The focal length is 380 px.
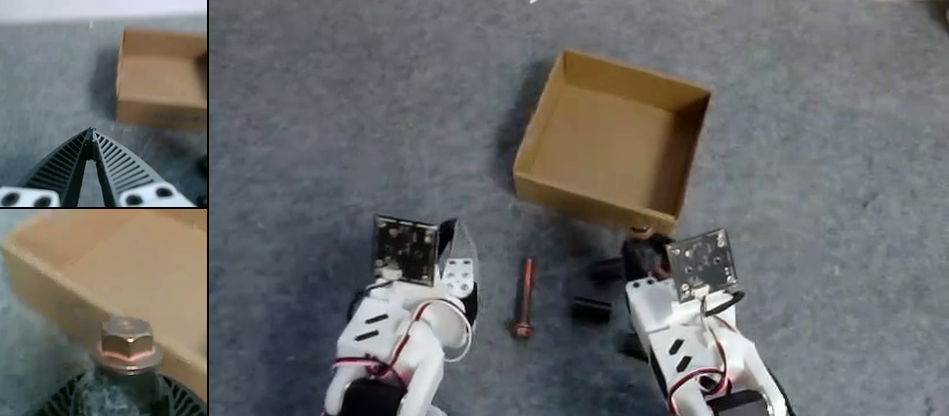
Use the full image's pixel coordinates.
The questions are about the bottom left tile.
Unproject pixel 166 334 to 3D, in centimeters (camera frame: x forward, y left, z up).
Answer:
(23.9, -4.0, -1.4)

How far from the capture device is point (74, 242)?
27.5 centimetres

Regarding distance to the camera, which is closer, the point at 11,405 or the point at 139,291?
the point at 11,405

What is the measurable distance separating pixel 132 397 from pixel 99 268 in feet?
0.60

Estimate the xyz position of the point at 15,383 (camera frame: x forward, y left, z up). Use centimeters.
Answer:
(22.4, 5.0, -4.1)

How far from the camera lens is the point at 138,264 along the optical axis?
0.28 m

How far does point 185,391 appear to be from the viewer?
11.2 centimetres

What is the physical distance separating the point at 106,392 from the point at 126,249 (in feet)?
0.66

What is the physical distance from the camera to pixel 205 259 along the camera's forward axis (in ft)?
0.93

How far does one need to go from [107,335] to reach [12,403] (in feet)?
0.43

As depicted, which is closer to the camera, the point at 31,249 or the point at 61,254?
the point at 31,249

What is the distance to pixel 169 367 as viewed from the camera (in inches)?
7.26

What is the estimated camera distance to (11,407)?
0.21 meters

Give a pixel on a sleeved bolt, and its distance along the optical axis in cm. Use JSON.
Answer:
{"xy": [126, 342], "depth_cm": 10.0}

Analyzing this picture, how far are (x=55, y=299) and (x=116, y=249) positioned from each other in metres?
0.09

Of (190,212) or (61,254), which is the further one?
(190,212)

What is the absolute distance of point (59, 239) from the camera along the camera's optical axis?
0.26 m

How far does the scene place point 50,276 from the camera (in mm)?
207

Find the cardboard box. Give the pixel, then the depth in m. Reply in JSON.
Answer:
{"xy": [79, 317], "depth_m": 0.213}
